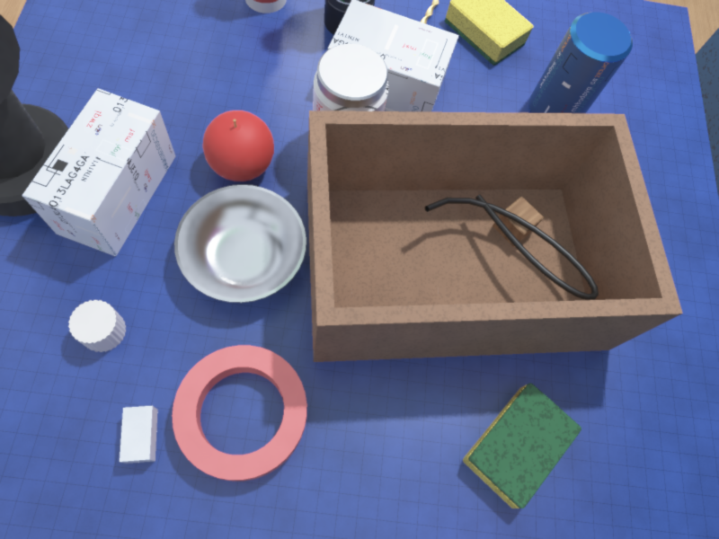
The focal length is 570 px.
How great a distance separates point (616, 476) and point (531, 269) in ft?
0.702

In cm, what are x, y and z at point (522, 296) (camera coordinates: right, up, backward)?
(16.9, -2.7, -58.7)

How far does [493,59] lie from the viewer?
699mm

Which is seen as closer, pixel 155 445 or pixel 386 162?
pixel 155 445

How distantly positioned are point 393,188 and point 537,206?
16.3 cm

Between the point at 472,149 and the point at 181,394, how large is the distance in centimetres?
35.5

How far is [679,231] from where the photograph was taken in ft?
2.100

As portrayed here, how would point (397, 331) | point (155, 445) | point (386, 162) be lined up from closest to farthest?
point (397, 331), point (155, 445), point (386, 162)

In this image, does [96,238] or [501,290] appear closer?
[96,238]

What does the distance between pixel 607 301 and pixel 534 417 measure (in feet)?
0.422

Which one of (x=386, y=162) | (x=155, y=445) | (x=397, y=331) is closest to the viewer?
(x=397, y=331)

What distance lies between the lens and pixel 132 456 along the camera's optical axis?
476 mm

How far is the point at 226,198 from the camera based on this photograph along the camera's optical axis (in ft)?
1.877

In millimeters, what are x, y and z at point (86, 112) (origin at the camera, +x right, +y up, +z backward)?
(-256, 147, -533)

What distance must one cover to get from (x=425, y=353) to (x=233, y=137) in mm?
279

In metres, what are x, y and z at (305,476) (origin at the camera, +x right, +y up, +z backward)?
(-0.048, -0.183, -0.502)

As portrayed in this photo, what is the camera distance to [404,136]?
52.9cm

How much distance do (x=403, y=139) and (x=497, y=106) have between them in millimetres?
208

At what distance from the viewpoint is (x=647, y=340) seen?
585mm

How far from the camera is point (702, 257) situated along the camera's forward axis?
24.80 inches

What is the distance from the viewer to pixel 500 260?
601 millimetres

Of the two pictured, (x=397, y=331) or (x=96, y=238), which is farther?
(x=96, y=238)

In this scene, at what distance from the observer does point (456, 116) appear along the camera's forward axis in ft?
1.710
